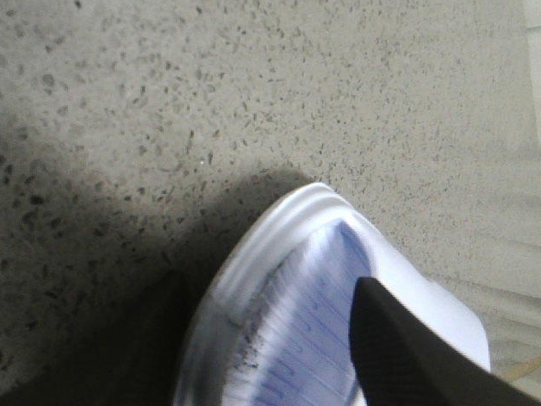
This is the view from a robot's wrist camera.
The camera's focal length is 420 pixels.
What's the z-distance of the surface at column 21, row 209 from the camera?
approximately 0.094 m
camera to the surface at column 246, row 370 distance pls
approximately 0.127 m
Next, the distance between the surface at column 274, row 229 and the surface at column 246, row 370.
approximately 0.041 m
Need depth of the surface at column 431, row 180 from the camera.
approximately 0.262 m
